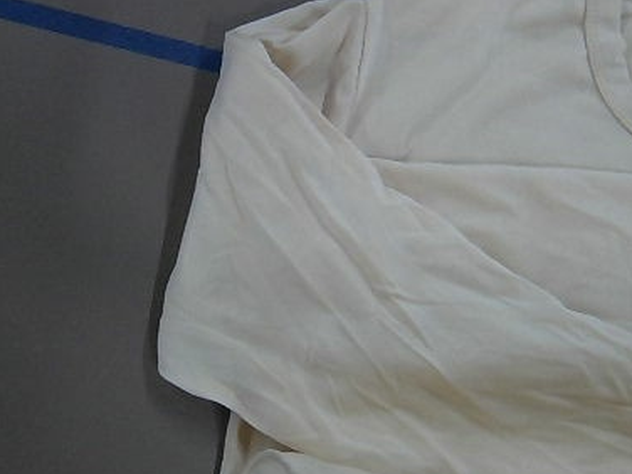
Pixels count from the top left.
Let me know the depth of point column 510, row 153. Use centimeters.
about 36.3 cm
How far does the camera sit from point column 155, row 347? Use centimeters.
about 32.4 cm
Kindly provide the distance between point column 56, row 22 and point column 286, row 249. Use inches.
about 5.4 in
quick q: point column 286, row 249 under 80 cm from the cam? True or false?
true
